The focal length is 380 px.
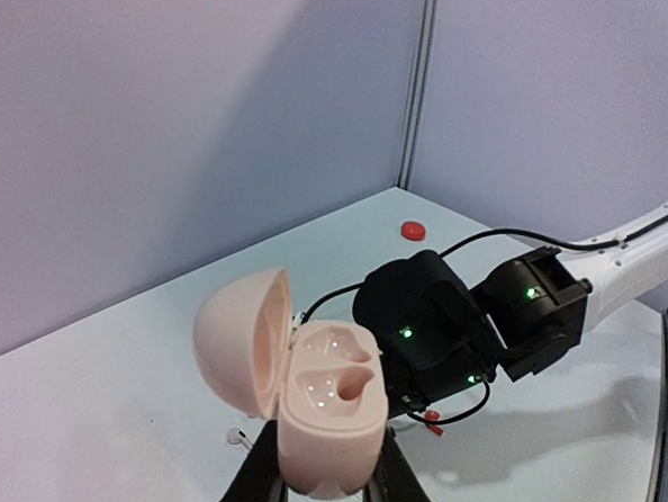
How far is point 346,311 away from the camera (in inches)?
21.15

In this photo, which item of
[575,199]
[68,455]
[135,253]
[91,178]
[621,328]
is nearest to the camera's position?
[68,455]

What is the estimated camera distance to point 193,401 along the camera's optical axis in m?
0.378

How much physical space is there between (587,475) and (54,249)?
68.6 cm

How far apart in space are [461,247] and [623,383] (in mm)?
394

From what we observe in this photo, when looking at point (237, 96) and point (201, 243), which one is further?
point (201, 243)

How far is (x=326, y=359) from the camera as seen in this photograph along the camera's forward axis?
0.073 metres

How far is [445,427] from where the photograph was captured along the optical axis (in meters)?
0.383

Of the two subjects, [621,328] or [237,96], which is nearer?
[237,96]

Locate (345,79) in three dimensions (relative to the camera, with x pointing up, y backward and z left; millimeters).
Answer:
(317, -660, -23)

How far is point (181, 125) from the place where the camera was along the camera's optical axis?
0.459 metres

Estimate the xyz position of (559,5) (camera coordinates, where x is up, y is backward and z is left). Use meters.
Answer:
(0.485, -0.565, -0.456)

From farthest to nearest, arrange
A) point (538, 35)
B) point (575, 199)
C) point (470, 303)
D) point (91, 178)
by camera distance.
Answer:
point (575, 199)
point (538, 35)
point (91, 178)
point (470, 303)

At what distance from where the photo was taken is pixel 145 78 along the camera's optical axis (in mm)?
390

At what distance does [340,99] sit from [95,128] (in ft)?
1.457

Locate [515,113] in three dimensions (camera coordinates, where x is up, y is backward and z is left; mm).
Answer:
(293, -727, -394)

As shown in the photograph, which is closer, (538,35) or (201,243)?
(201,243)

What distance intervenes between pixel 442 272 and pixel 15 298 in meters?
0.485

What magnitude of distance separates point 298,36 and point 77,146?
1.210 ft

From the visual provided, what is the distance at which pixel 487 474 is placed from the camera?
0.332 m

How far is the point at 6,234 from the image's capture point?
1.075ft

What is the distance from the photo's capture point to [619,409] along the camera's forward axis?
0.396 metres

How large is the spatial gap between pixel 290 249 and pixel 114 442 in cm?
42.2
